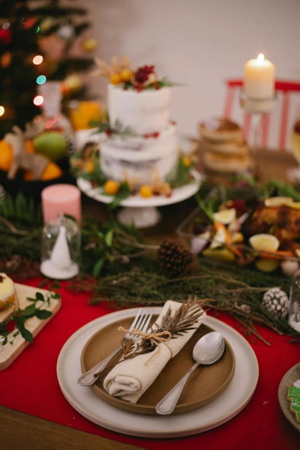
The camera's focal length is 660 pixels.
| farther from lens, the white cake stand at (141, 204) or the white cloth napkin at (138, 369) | the white cake stand |
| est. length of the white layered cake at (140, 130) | 25.6 centimetres |
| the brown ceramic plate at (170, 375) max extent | 21.8 centimetres |
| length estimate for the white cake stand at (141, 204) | 26.4 centimetres |
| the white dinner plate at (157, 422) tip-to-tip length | 27.4 centimetres |
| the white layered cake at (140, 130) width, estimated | 15.9 centimetres |
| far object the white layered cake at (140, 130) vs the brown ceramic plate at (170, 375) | the white layered cake |
